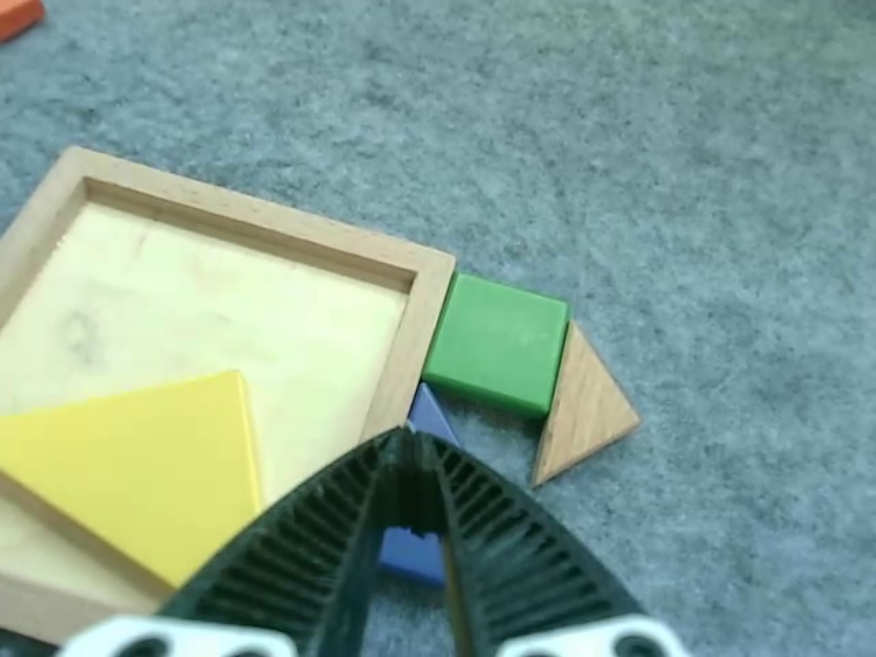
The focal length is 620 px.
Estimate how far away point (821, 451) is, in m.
0.177
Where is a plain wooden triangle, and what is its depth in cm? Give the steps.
Position in the image: (582, 404)
Edge pixels: (552, 403), (638, 424)
Span in pixels = √((638 − 552)² + (424 − 403)²) = 89 px
Actual span ≈ 2.4 cm
Depth = focal length × actual span / span in pixels = 620 × 2.4 / 89 = 16.7 cm
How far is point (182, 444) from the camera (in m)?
0.153
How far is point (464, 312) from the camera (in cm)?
17.6
